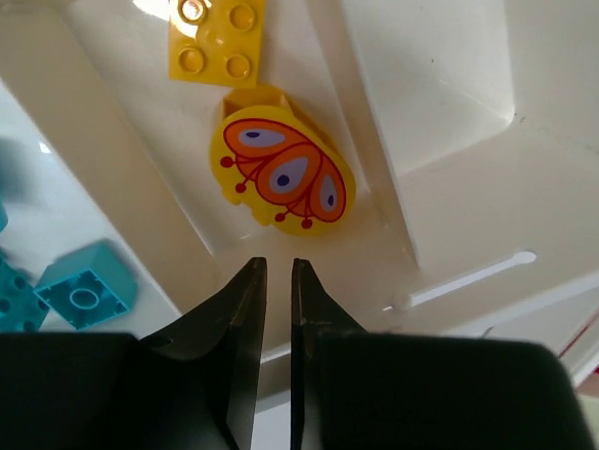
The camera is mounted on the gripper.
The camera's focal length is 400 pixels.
The distance from the camera to the yellow square brick @ (x=217, y=42) comes out to 14.5 centimeters.
In this image, the depth of pixel (x=198, y=250) is roughly 19.2 centimeters.
The depth of pixel (x=525, y=329) is 24.4 centimeters.
The distance from the camera to pixel (x=83, y=78) is 14.8 centimeters.
Pixel (x=154, y=299) is at a depth of 22.0 centimeters.
